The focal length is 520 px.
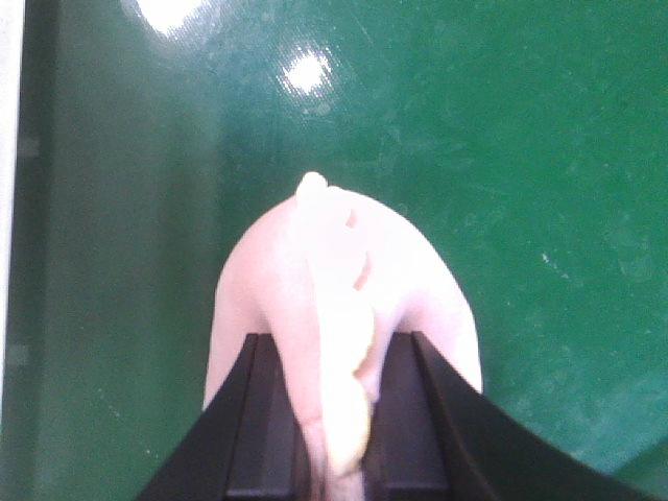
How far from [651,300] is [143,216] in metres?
0.186

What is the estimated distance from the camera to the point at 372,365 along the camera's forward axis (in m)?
0.095

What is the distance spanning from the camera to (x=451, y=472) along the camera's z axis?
0.249ft

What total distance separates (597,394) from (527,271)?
0.167 ft

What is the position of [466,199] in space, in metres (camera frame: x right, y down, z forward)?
(0.048, -0.013, 0.189)

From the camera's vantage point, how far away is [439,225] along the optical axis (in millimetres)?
189

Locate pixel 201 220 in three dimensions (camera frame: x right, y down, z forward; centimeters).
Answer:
(-4.7, -0.5, 18.6)

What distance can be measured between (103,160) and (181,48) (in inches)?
1.91

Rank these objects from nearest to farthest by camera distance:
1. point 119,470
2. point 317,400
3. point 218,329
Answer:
point 317,400 → point 218,329 → point 119,470

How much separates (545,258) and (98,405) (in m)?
0.169

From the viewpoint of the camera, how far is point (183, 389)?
0.186 meters

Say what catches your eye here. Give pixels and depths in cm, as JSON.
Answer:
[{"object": "yellow crest", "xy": [339, 314], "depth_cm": 9.6}, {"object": "pink toy", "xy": [418, 271], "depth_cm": 12.0}]

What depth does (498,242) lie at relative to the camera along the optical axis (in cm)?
18.9

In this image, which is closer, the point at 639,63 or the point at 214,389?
the point at 214,389

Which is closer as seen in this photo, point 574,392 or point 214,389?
point 214,389

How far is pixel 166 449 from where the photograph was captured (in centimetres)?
18.3

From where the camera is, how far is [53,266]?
0.612 feet

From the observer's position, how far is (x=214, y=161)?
0.610 ft
